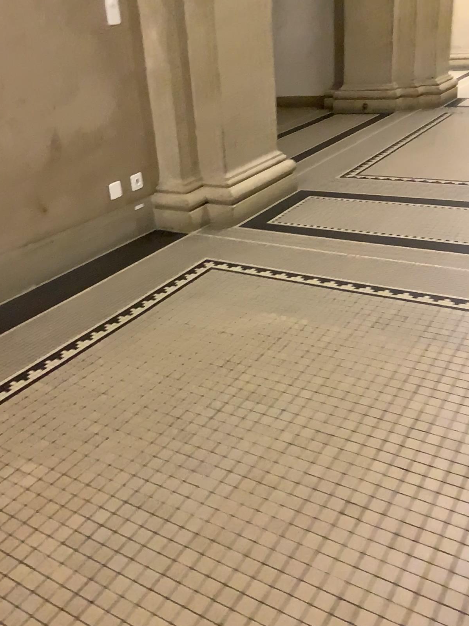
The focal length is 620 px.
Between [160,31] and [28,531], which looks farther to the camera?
[160,31]

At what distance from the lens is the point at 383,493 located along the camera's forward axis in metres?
1.55

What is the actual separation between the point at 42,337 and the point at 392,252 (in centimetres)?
165

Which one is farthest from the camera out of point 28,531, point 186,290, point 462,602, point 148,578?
point 186,290

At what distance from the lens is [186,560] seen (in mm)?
1402

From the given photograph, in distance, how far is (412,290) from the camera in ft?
8.46

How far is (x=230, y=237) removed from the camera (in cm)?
336

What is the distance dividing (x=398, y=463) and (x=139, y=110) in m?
2.46

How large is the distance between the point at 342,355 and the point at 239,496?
2.46 feet

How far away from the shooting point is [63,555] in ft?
4.73

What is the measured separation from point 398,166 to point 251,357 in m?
2.81

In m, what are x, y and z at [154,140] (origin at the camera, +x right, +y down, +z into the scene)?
(-0.45, -0.97, 3.49)

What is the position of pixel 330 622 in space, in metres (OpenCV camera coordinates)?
(0.19, 0.61, 1.25)

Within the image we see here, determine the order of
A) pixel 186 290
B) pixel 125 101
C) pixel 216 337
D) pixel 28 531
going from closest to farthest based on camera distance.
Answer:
pixel 28 531
pixel 216 337
pixel 186 290
pixel 125 101

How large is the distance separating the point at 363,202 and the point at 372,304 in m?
1.46

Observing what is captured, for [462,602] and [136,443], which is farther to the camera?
[136,443]

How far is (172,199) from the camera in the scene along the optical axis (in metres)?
3.50

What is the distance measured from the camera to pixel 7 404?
2.03 metres

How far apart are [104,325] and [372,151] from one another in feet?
10.5

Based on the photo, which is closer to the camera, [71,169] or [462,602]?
[462,602]

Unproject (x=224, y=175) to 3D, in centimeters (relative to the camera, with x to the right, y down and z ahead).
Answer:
(-6, -80, 363)

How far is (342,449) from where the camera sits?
1714 mm

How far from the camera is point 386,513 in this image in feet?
4.88
